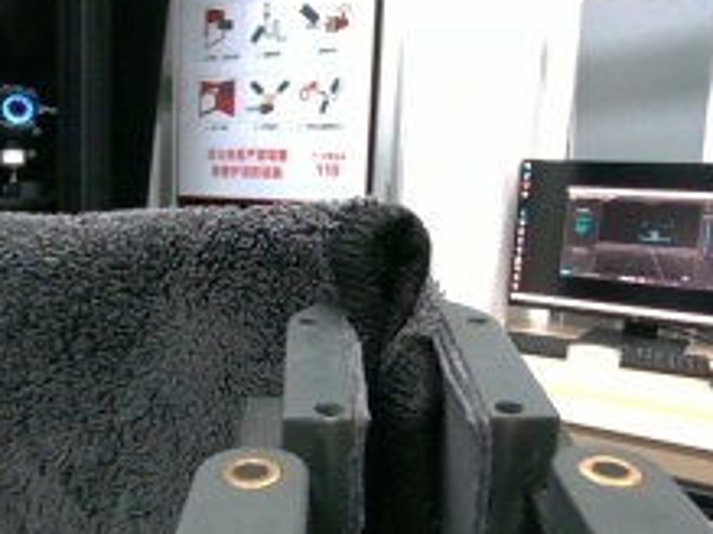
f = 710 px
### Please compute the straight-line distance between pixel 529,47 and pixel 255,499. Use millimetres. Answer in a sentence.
Pixel 529,47 and pixel 255,499 are 1879 millimetres apart.

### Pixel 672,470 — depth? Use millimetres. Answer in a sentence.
The camera sees pixel 672,470 at a depth of 1225 millimetres.

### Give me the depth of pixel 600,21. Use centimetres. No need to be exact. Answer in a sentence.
The camera sees pixel 600,21 at a depth of 187 centimetres.

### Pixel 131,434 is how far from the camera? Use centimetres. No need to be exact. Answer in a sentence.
Along the camera's viewing axis, pixel 131,434 is 12 centimetres out.

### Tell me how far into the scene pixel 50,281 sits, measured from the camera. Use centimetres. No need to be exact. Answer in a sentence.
In camera coordinates, pixel 50,281 has a depth of 13 centimetres.

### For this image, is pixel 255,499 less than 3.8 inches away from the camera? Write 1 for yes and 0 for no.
1

